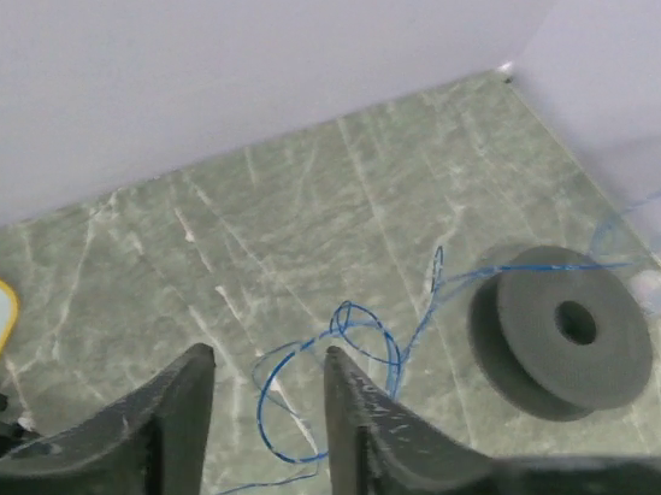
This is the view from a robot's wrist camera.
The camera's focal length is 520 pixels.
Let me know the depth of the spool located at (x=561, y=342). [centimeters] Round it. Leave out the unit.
57
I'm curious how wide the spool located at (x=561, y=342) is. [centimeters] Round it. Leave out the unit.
20
